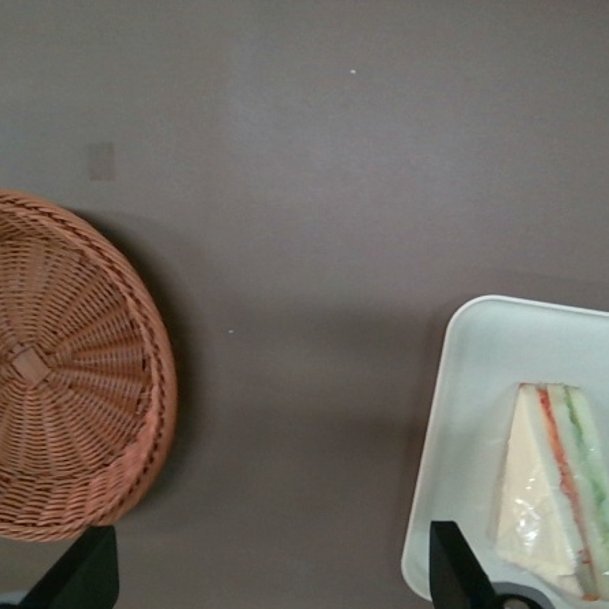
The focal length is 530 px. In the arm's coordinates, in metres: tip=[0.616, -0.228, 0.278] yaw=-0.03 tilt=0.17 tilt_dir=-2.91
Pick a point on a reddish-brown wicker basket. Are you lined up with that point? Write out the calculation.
Reddish-brown wicker basket: at (11, 363)
Going straight down, the gripper lands at: (348, 330)
Offset right in the picture ~ -0.301 m
Offset up in the picture ~ -0.034 m
Picture right, in the arm's axes = (cos(yaw), sin(yaw)) = (cos(-0.03), sin(-0.03)) = (1.000, -0.030)
Picture up, in the arm's axes = (-sin(yaw), cos(yaw)) = (0.030, 1.000)
Move = offset right * picture right + offset up * picture up = -0.301 * (1.000, -0.030) + (-0.034) * (0.030, 1.000) = (-0.302, -0.025) m
Goal = tip + move = (0.616, -0.228) + (-0.302, -0.025) = (0.314, -0.253) m
Distance to move = sqrt((-0.302)**2 + (-0.025)**2) = 0.303 m
Lined up (within 0.02 m)? 0.303 >= 0.02, so no
